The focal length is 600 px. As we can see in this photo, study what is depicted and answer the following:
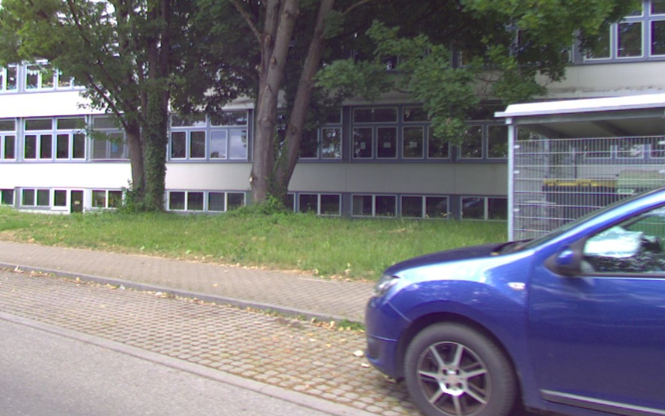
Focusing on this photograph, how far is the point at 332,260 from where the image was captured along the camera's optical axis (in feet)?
30.1

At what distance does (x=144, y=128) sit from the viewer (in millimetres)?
18246

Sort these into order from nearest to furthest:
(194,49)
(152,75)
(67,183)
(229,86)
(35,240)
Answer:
(35,240) < (152,75) < (194,49) < (229,86) < (67,183)

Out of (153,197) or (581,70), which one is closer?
(153,197)

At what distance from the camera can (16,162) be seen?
31.7 m

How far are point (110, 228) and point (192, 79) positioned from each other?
7026 millimetres

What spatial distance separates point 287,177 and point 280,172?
1.02 feet

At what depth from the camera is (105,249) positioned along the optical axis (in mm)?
11386

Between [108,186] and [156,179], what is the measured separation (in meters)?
13.0

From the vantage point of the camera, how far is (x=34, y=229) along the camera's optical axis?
14.2m

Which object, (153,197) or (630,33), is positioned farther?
(630,33)

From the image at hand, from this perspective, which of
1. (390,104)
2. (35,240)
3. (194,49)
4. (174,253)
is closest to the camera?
(174,253)

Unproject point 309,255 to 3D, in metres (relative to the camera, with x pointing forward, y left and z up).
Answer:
(10.41, 0.41, -0.78)

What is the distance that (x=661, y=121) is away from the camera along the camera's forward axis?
1106 cm

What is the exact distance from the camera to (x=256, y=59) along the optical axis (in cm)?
1910

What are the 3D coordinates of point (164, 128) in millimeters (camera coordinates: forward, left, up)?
(19336, 5574, 2550)

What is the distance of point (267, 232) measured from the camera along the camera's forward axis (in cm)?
1350

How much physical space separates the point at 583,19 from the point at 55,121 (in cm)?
2730

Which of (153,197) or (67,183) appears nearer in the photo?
(153,197)

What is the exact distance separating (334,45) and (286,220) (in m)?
7.11

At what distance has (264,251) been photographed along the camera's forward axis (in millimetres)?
10875

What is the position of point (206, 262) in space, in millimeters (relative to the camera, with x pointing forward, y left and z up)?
(9908, 2116, -885)

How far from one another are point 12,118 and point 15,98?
3.68ft
